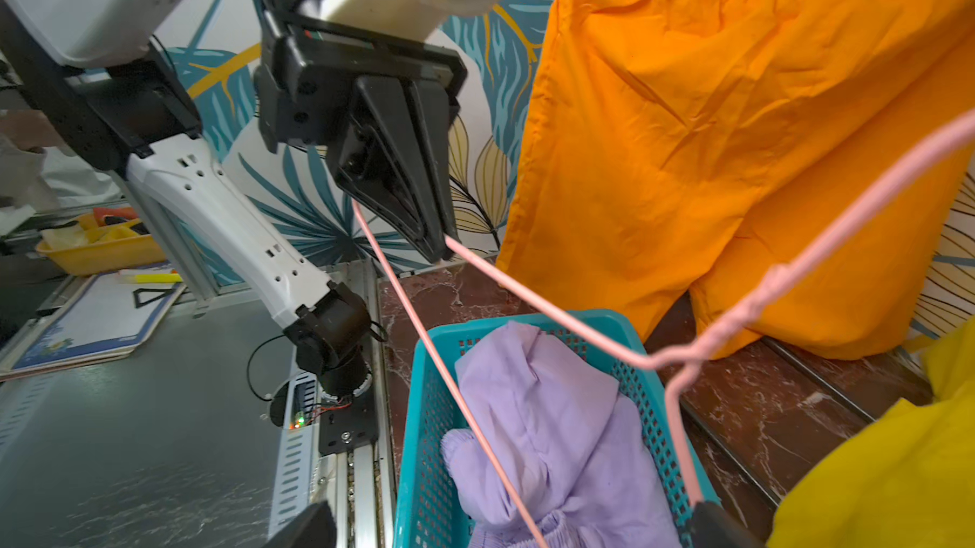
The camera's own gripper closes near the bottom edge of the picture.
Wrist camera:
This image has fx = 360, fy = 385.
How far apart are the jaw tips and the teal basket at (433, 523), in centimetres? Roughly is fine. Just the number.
28

